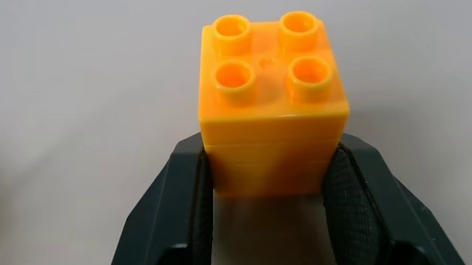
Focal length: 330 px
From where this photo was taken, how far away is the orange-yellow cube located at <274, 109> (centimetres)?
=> 7.1 centimetres
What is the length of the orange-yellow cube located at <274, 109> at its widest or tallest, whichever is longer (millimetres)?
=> 47 millimetres
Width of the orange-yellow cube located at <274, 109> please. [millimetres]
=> 32 millimetres
